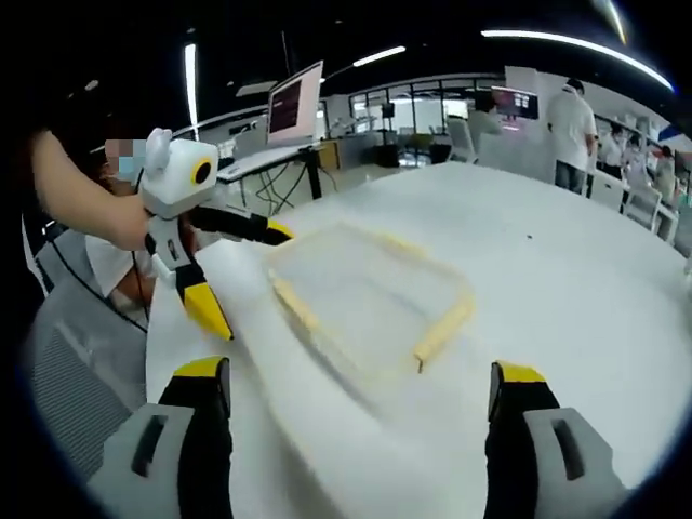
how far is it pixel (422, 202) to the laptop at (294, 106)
0.472 m
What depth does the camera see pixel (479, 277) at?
0.261 m
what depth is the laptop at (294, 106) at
0.552 m
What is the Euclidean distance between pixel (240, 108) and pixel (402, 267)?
5.797 m
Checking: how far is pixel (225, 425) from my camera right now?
0.062 m
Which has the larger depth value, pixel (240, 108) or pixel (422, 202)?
pixel (240, 108)
